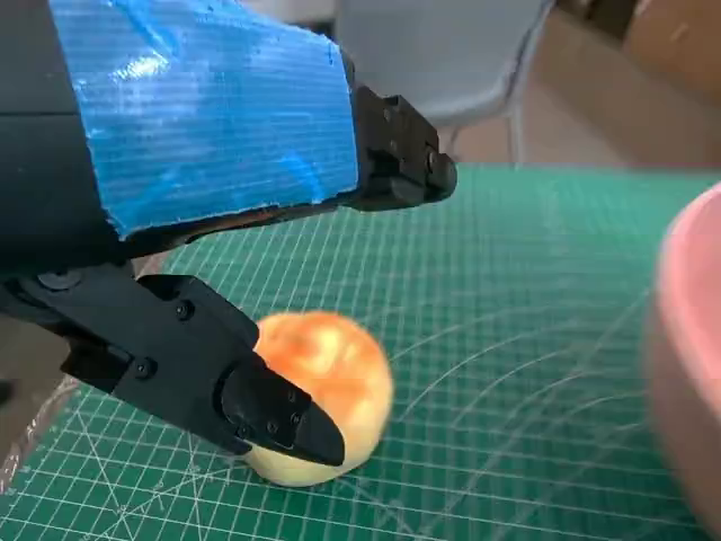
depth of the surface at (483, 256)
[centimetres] 27.3 cm.
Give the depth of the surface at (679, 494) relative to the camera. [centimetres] 17.2 cm.
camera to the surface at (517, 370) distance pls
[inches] 8.5 in.
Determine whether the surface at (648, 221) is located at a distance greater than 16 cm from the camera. Yes.
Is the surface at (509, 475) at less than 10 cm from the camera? No.
